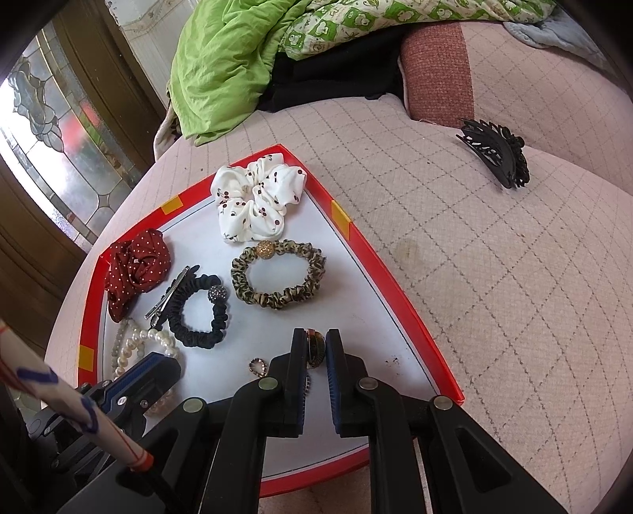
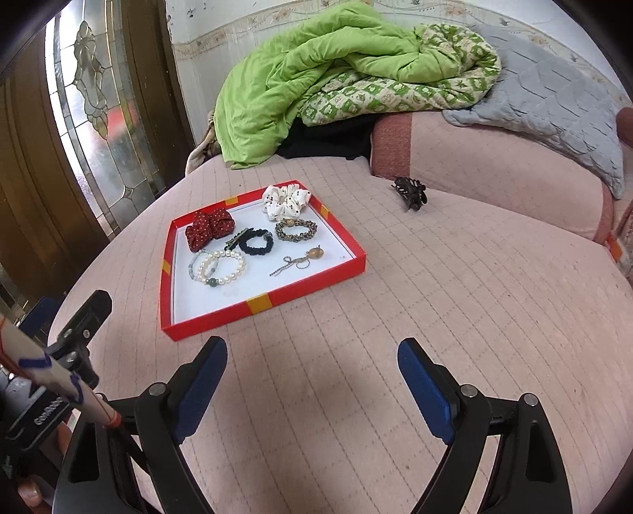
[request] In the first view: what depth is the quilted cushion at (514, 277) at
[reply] 5 in
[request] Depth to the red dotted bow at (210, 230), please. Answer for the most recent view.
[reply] 14 in
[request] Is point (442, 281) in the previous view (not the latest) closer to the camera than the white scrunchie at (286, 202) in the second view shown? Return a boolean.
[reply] true
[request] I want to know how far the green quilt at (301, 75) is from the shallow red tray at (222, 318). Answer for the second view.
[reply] 25 in
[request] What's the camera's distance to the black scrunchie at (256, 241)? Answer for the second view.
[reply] 15 in
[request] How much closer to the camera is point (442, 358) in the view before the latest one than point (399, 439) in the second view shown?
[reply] 4 in
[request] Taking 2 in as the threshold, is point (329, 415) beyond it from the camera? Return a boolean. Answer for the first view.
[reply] true
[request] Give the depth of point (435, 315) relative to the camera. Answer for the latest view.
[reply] 10 in
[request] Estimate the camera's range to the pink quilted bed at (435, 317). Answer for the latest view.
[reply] 10 in
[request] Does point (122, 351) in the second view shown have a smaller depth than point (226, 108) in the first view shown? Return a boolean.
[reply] true
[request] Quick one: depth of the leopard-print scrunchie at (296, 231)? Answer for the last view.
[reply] 15 in
